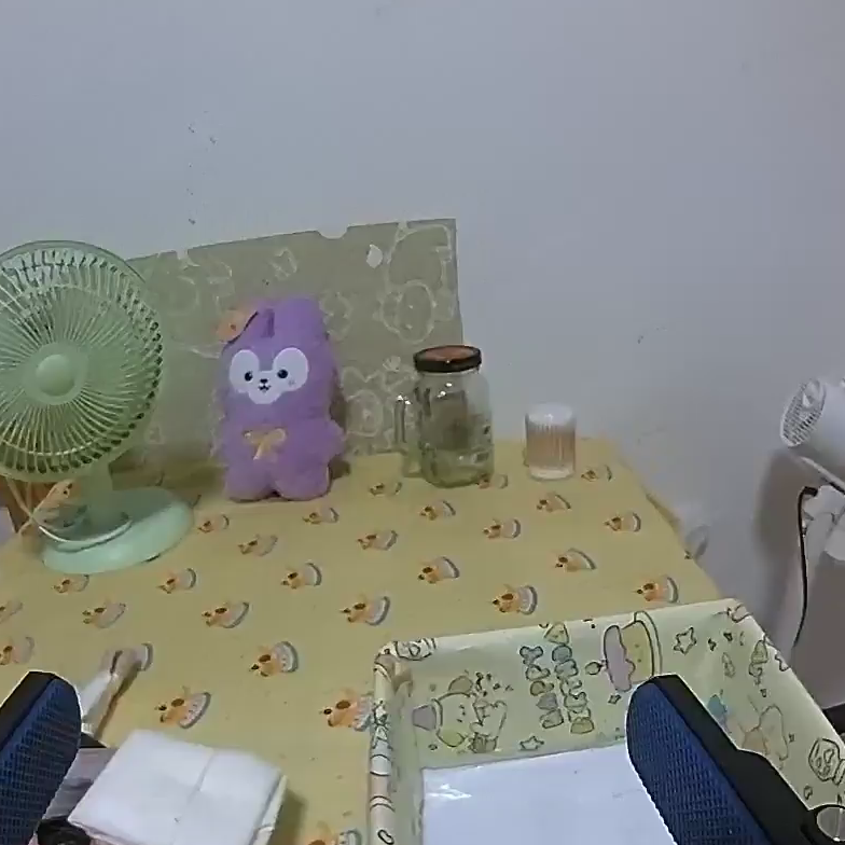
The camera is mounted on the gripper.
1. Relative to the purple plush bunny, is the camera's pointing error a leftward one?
no
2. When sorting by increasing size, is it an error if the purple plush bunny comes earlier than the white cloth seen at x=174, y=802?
yes
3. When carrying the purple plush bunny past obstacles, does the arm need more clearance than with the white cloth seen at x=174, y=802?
yes
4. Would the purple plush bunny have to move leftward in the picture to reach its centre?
no
